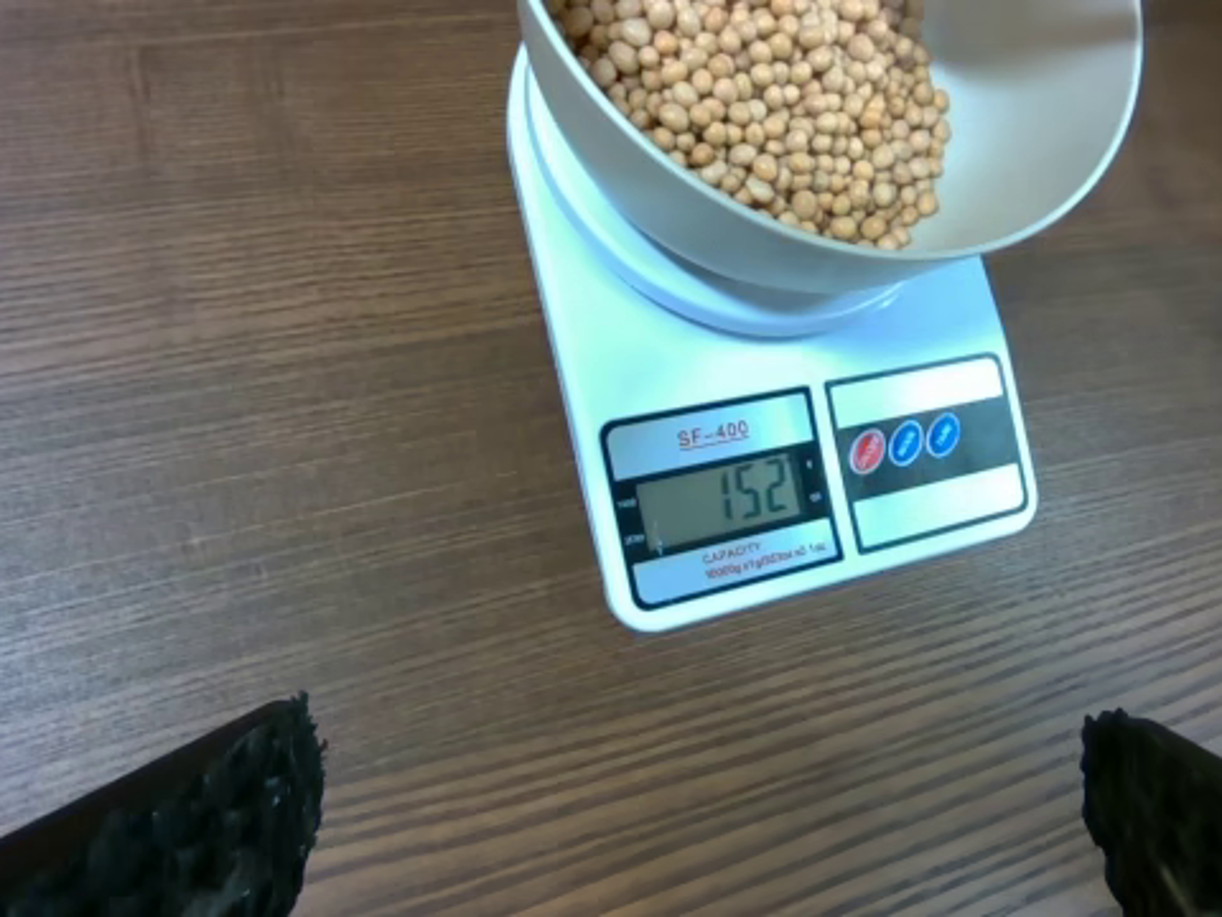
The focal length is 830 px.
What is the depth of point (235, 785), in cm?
8.0
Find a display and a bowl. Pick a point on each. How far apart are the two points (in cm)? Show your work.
Display: at (706, 505), depth ≈ 24.6 cm
Bowl: at (1039, 59), depth ≈ 24.2 cm
Gap in the image plane ≈ 16.4 cm
Depth gap = 24.6 - 24.2 = 0.4 cm
Total distance = √(gap in the image plane² + depth gap²) = √(16.4² + 0.4²) = 16.4 cm
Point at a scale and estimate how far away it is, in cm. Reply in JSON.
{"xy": [803, 449], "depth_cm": 25.7}
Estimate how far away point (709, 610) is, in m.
0.245
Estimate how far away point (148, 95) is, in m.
0.241
